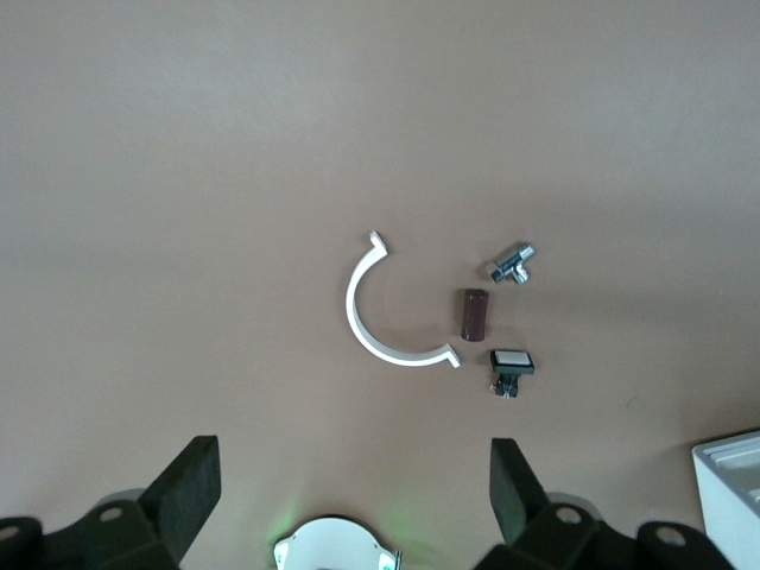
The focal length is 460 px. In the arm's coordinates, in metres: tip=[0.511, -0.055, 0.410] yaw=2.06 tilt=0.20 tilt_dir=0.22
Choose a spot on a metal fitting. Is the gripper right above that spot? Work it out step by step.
Metal fitting: pixel (514, 264)
Going straight down, the gripper lands at: (392, 246)
Gap right in the picture ≈ 0.144 m
Gap up in the picture ≈ -0.018 m
Picture right, in the arm's axes = (cos(yaw), sin(yaw)) = (cos(2.06), sin(2.06)) = (-0.470, 0.883)
Picture up, in the arm's axes = (-sin(yaw), cos(yaw)) = (-0.883, -0.470)
Move = gap right * picture right + gap up * picture up = 0.144 * (-0.470, 0.883) + (-0.018) * (-0.883, -0.470) = (-0.052, 0.136) m
Goal = tip + move = (0.511, -0.055) + (-0.052, 0.136) = (0.459, 0.081) m
Length of the move = sqrt((-0.052)^2 + 0.136^2) = 0.146 m
Lined up (within 0.02 m)? 0.146 >= 0.02, so no
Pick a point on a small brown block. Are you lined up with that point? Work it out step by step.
Small brown block: pixel (475, 316)
Going straight down, the gripper lands at: (392, 246)
Gap right in the picture ≈ 0.100 m
Gap up in the picture ≈ -0.083 m
Picture right, in the arm's axes = (cos(yaw), sin(yaw)) = (cos(2.06), sin(2.06)) = (-0.470, 0.883)
Picture up, in the arm's axes = (-sin(yaw), cos(yaw)) = (-0.883, -0.470)
Move = gap right * picture right + gap up * picture up = 0.100 * (-0.470, 0.883) + (-0.083) * (-0.883, -0.470) = (0.026, 0.127) m
Goal = tip + move = (0.511, -0.055) + (0.026, 0.127) = (0.537, 0.072) m
Length of the move = sqrt(0.026^2 + 0.127^2) = 0.130 m
Lined up (within 0.02 m)? 0.130 >= 0.02, so no
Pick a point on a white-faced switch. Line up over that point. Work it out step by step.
White-faced switch: pixel (511, 366)
Going straight down, the gripper lands at: (392, 246)
Gap right in the picture ≈ 0.146 m
Gap up in the picture ≈ -0.146 m
Picture right, in the arm's axes = (cos(yaw), sin(yaw)) = (cos(2.06), sin(2.06)) = (-0.470, 0.883)
Picture up, in the arm's axes = (-sin(yaw), cos(yaw)) = (-0.883, -0.470)
Move = gap right * picture right + gap up * picture up = 0.146 * (-0.470, 0.883) + (-0.146) * (-0.883, -0.470) = (0.060, 0.198) m
Goal = tip + move = (0.511, -0.055) + (0.060, 0.198) = (0.571, 0.143) m
Length of the move = sqrt(0.060^2 + 0.198^2) = 0.207 m
Lined up already (within 0.02 m)? 0.207 >= 0.02, so no
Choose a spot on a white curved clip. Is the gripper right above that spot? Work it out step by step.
White curved clip: pixel (371, 342)
Going straight down, the gripper lands at: (392, 246)
Gap right in the picture ≈ -0.029 m
Gap up in the picture ≈ -0.120 m
Picture right, in the arm's axes = (cos(yaw), sin(yaw)) = (cos(2.06), sin(2.06)) = (-0.470, 0.883)
Picture up, in the arm's axes = (-sin(yaw), cos(yaw)) = (-0.883, -0.470)
Move = gap right * picture right + gap up * picture up = -0.029 * (-0.470, 0.883) + (-0.120) * (-0.883, -0.470) = (0.120, 0.031) m
Goal = tip + move = (0.511, -0.055) + (0.120, 0.031) = (0.631, -0.024) m
Length of the move = sqrt(0.120^2 + 0.031^2) = 0.124 m
Lined up (within 0.02 m)? 0.124 >= 0.02, so no
